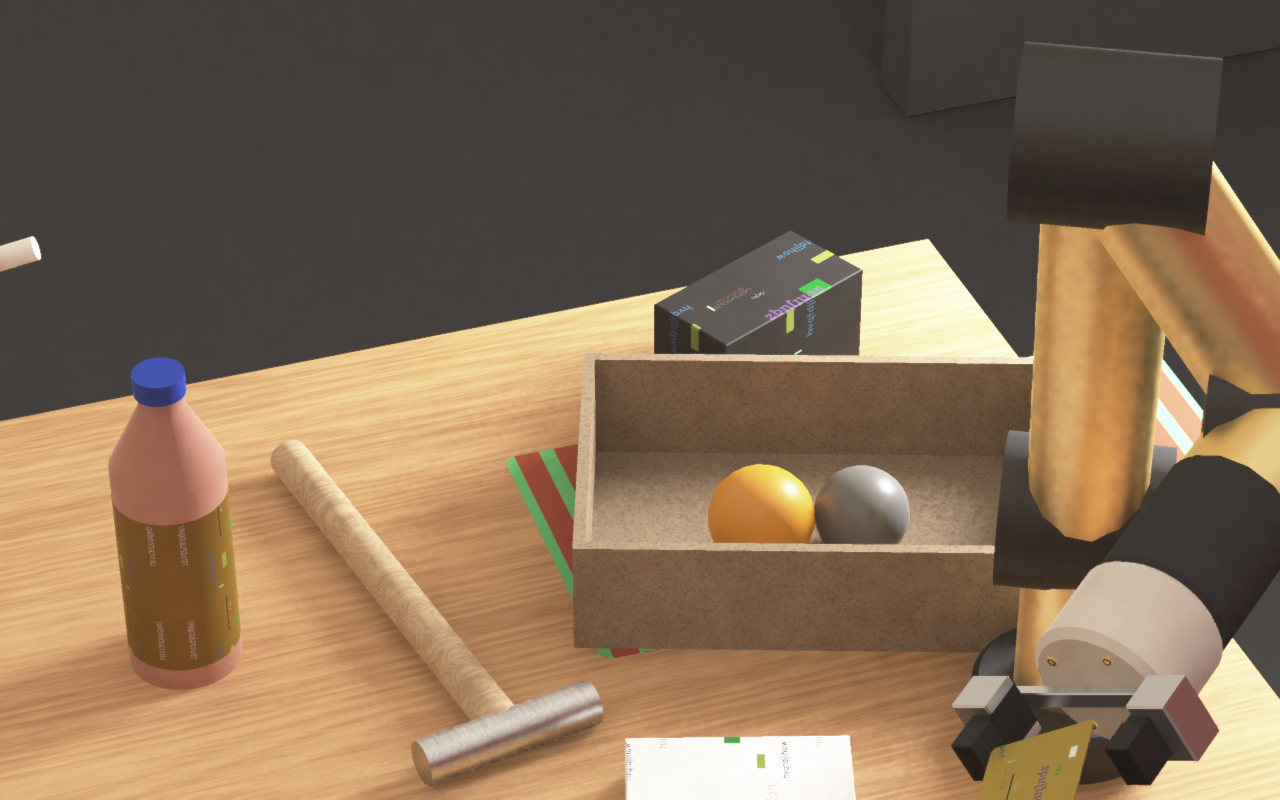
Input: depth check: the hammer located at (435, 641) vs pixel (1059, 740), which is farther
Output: the hammer located at (435, 641)
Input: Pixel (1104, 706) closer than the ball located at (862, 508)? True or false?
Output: true
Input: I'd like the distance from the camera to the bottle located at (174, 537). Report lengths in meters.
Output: about 1.99 m
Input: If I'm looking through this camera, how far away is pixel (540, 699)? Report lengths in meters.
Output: about 2.01 m
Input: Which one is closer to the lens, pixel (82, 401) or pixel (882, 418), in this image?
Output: pixel (882, 418)
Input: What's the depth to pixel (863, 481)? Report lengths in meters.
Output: about 2.12 m
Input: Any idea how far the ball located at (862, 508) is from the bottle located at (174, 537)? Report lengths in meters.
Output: about 0.42 m
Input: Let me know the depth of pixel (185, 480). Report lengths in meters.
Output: about 1.97 m
